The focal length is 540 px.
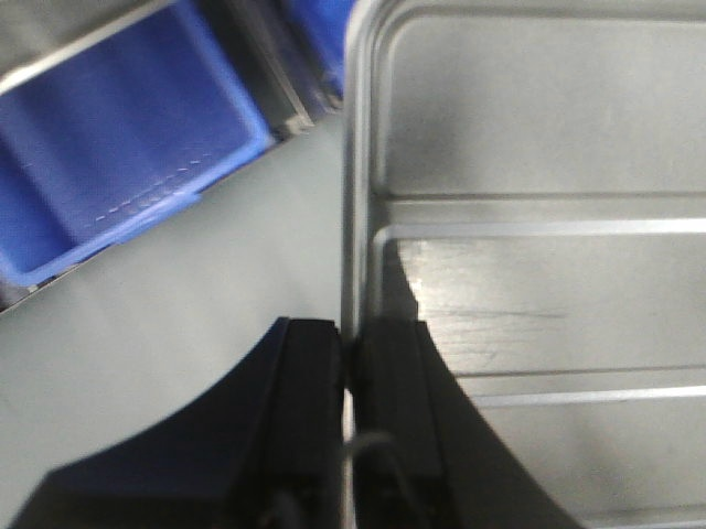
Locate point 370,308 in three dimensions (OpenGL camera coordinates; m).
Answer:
(0.006, -0.015, -0.118)

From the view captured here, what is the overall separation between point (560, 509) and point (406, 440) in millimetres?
20

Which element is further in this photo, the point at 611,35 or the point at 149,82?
the point at 149,82

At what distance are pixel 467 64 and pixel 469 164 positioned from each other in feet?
0.07

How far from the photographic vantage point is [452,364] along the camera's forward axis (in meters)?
0.14

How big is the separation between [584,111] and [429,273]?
0.05 metres

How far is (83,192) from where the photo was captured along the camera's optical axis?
0.81 meters

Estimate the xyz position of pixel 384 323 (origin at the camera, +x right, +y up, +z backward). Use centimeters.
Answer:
(0.9, -1.6, -10.6)

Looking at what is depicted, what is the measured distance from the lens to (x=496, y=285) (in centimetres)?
13.0

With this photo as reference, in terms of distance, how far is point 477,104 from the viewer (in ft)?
0.39

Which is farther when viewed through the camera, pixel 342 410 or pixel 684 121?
pixel 684 121

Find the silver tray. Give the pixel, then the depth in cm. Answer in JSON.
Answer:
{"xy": [530, 144], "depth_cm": 12.1}

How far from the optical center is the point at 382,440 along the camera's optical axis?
0.247ft

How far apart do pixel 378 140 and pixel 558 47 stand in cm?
4.2

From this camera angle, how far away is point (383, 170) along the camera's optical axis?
11.9 cm

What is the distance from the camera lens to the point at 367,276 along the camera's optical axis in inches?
4.70

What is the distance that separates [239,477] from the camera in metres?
0.07
